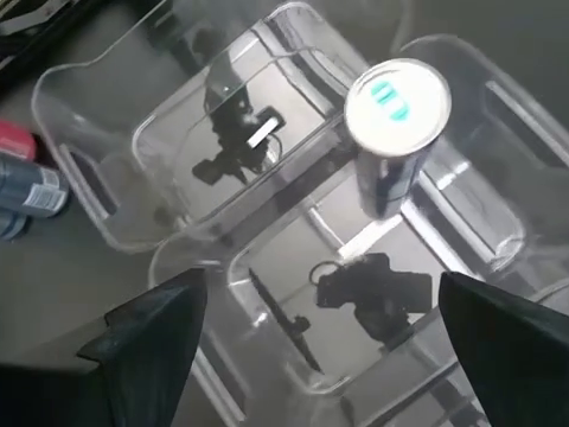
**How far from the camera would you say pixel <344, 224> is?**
Around 341 millimeters.

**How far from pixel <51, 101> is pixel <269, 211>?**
Around 197 millimeters.

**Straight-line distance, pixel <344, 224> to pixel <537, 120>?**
Around 166 millimeters.

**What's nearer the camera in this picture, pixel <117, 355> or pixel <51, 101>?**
Pixel <117, 355>.

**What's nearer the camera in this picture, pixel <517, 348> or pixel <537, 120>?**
Pixel <517, 348>.

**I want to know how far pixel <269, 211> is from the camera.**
Around 355 millimeters.

